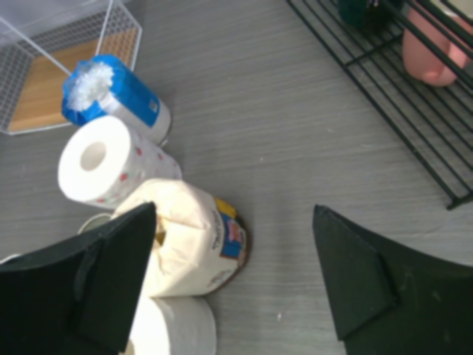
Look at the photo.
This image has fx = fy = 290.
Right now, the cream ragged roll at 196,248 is 12 cm from the gripper tips.
